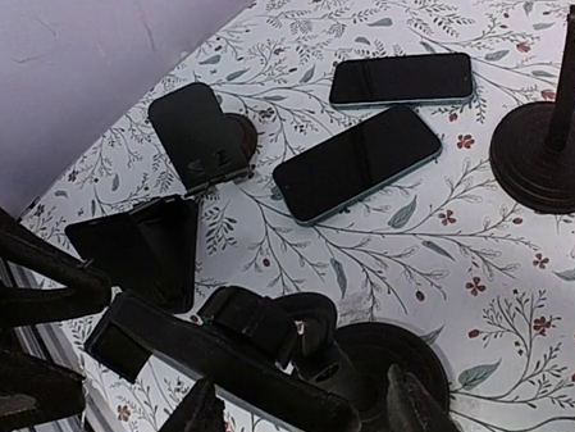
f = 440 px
- Does reaching the stand at pixel (551, 155) mean moving the hand left or right?
a: left
b: right
- b
- how far forward must the claw go to be level with the black phone at pixel (418, 78)
a: 141 mm
b: 224 mm
c: 357 mm
- c
- How far to the side of the end effector does the black phone at pixel (418, 78) lie?
a: left: 120 mm
b: right: 120 mm
- b
